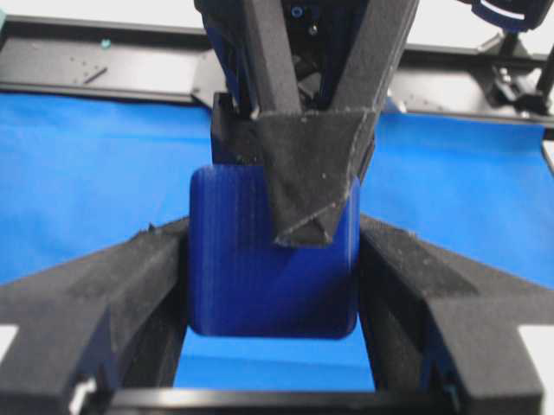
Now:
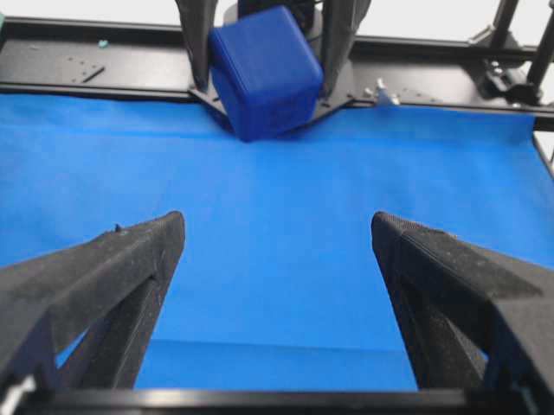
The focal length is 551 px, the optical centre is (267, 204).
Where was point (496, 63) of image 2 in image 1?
[505, 71]
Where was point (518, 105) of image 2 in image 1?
[527, 115]
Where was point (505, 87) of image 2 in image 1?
[514, 96]
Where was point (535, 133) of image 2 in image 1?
[544, 144]
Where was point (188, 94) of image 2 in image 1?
[190, 97]
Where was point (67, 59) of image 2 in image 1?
[68, 59]
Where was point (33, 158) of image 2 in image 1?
[32, 161]
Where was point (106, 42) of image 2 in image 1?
[108, 43]
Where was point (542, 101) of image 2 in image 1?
[550, 111]
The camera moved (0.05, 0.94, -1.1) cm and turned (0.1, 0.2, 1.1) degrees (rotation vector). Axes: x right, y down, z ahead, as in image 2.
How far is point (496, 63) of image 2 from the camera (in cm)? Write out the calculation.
Match in image 1: (505, 71)
Lens distortion: small
With the camera's turn undone = (505, 71) rotated by (-0.1, -0.2, -1.1) degrees = (500, 68)
Parallax in y = 68 - 63 = 5 px, too small to triangulate
Depth by eye ≈ 73.8 cm
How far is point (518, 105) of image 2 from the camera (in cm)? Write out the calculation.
Match in image 1: (527, 115)
Lens distortion: small
With the camera's turn undone = (527, 115) rotated by (-0.1, -0.2, -1.1) degrees = (523, 111)
Parallax in y = 111 - 105 = 6 px, too small to triangulate
Depth by eye ≈ 66.6 cm
